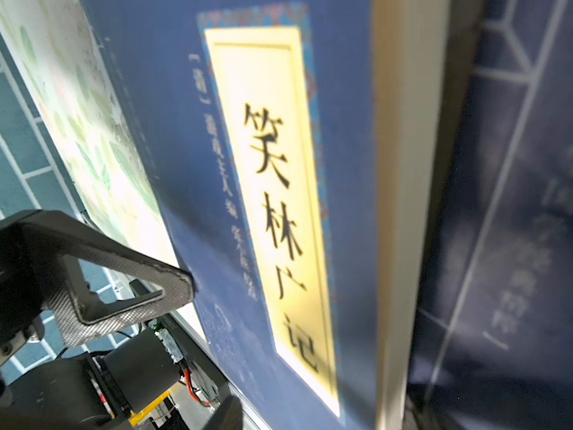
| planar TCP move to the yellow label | left 0.4 in, up 3.3 in |
